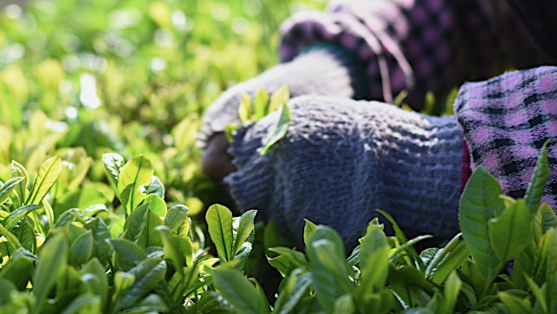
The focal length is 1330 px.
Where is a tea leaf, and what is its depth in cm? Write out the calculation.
Position in the image: (278, 129)
Edge pixels: (264, 154), (289, 107)
Size in pixels = √((289 - 264)² + (154 - 107)²) = 53 px
Actual size ≈ 3.4 cm
Depth = focal length × actual size / size in pixels = 1330 × 3.4 / 53 = 85.3 cm
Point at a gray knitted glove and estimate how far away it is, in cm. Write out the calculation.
Position in the image: (352, 167)
Edge pixels: (235, 165), (459, 172)
Size in pixels = √((459 - 235)² + (172 - 165)²) = 224 px
Actual size ≈ 14.7 cm
Depth = focal length × actual size / size in pixels = 1330 × 14.7 / 224 = 87.3 cm
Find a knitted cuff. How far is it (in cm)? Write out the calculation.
Position in the image: (422, 174)
Edge pixels: (417, 113), (428, 231)
Size in pixels = √((428 - 417)² + (231 - 113)²) = 119 px
Actual size ≈ 7.7 cm
Depth = focal length × actual size / size in pixels = 1330 × 7.7 / 119 = 86.1 cm
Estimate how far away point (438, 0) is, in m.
1.186
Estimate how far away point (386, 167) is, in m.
0.873
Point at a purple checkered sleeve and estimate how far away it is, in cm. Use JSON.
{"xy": [404, 17], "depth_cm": 115.5}
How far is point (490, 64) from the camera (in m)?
1.253
